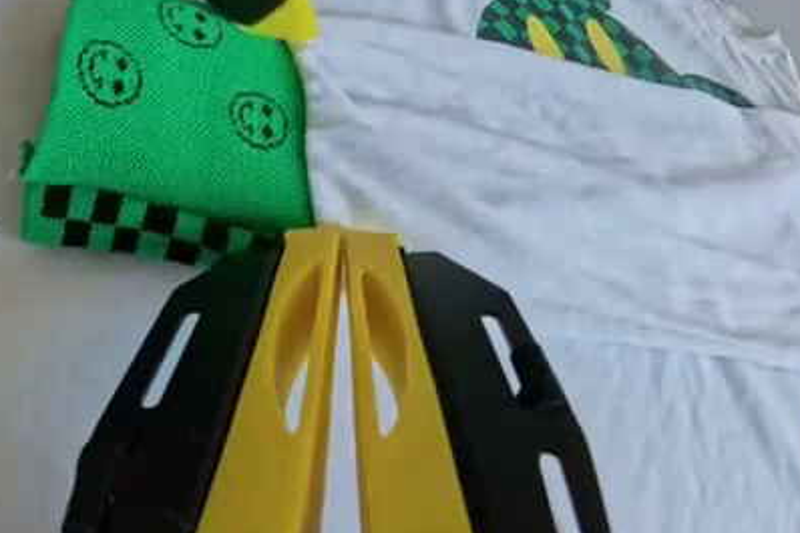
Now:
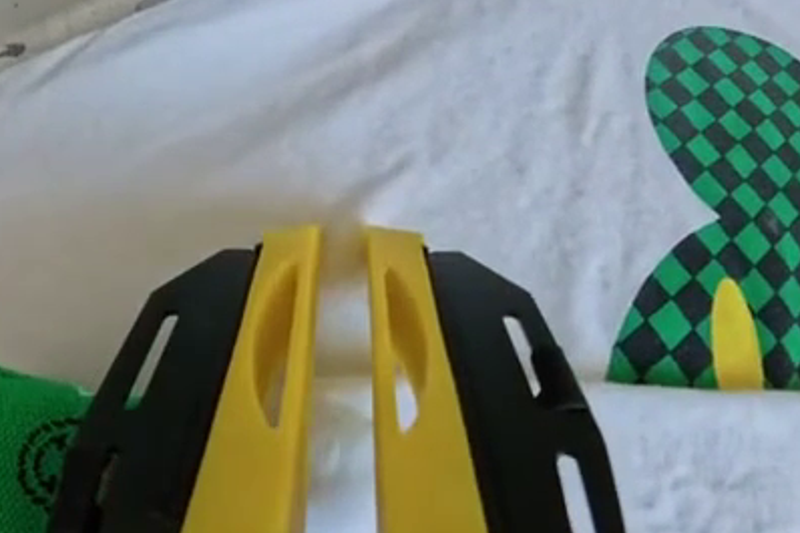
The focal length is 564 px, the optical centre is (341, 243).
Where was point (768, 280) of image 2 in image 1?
[557, 21]
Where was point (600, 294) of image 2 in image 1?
[461, 10]
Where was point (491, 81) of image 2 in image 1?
out of view
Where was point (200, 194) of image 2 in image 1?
out of view
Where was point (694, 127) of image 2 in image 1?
out of view
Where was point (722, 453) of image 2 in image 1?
[555, 86]
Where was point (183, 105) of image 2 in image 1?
out of view
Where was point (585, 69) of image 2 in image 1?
out of view
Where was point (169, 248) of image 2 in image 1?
out of view
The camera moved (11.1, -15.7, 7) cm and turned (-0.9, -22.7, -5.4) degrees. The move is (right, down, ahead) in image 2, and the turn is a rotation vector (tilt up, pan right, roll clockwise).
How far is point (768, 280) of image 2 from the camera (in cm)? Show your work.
In image 1: (557, 21)
Lens distortion: too large to triangulate
Depth ≈ 20.6 cm
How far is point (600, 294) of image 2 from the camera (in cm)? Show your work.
In image 1: (461, 10)
Lens distortion: too large to triangulate
Depth ≈ 20.4 cm
